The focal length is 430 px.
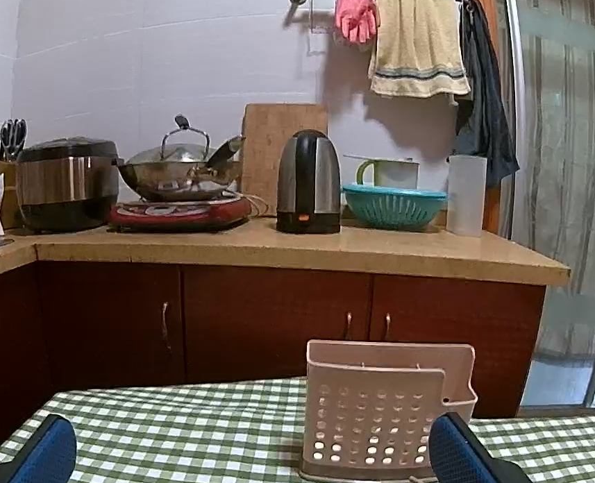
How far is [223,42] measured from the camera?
1293 mm

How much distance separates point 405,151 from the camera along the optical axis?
1304mm

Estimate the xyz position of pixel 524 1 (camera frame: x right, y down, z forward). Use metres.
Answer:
(0.971, -1.038, 1.413)

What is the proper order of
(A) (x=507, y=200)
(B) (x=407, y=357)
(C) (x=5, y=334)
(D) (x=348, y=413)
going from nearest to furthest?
(D) (x=348, y=413) → (B) (x=407, y=357) → (C) (x=5, y=334) → (A) (x=507, y=200)

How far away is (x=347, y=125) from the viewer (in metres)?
1.306

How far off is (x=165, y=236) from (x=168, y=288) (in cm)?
12.2

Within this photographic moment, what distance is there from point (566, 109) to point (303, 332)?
1.498m

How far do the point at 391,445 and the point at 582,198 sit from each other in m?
1.617

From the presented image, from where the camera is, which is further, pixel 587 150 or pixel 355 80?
pixel 587 150

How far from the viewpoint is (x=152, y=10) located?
1.288 metres

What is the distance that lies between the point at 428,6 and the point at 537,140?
730mm

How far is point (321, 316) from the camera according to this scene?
809 mm

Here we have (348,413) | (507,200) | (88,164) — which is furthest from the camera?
(507,200)

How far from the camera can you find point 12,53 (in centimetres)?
132.1

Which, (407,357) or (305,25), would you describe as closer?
(407,357)

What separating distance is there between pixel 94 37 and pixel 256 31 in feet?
1.970

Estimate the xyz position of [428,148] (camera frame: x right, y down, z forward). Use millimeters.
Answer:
(414, -302, 1295)

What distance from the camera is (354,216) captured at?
1275mm

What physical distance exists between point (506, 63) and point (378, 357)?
4.446ft

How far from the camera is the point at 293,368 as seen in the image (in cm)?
82.9

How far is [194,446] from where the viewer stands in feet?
1.535

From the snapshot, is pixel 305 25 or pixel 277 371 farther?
pixel 305 25

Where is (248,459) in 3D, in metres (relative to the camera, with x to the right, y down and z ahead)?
(-0.054, 0.254, 0.453)
